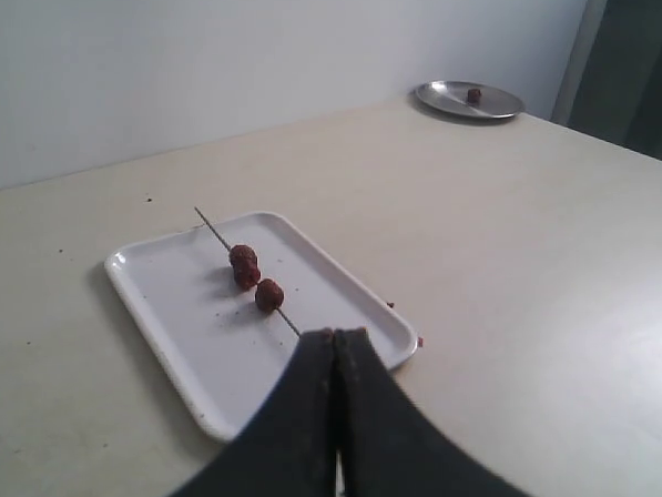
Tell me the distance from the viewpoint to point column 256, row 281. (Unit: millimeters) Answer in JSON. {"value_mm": 513}
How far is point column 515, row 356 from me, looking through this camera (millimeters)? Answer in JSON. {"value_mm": 468}
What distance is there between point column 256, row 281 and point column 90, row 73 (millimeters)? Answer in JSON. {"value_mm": 332}
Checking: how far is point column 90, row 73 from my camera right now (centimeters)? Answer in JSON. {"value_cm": 62.6}
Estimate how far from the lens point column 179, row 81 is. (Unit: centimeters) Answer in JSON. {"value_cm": 70.3}
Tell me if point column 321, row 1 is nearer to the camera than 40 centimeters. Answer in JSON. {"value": false}
